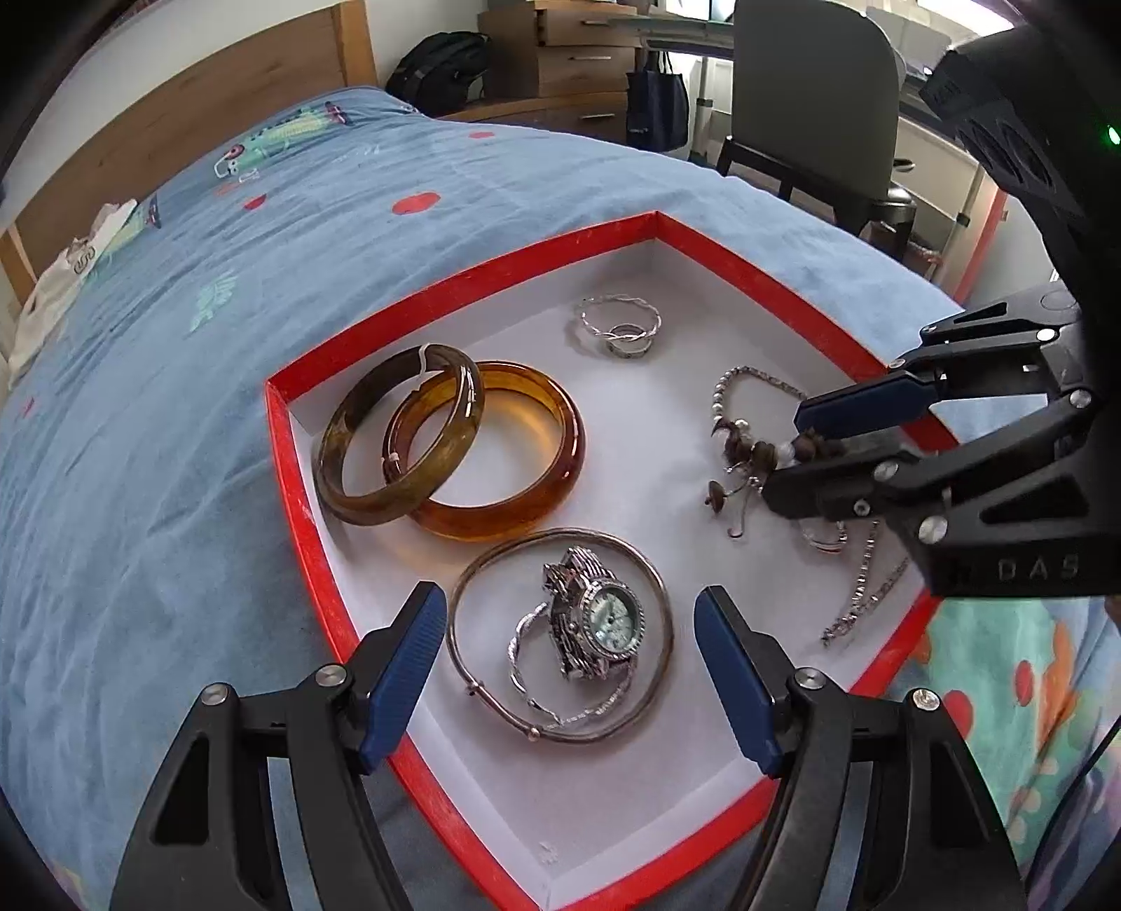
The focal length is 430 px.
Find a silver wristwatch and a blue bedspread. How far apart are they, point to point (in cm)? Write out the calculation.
Silver wristwatch: pixel (597, 624), depth: about 11.6 cm
Blue bedspread: pixel (333, 216), depth: about 31.5 cm
Gap in the image plane: about 37.5 cm
Depth gap = 31.5 - 11.6 = 19.9 cm
Total distance = sqrt(gap in the image plane^2 + depth gap^2) = sqrt(37.5^2 + 19.9^2) = 42.5 cm
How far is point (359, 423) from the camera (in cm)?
16.9
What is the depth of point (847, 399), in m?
0.130
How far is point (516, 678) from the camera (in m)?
0.117
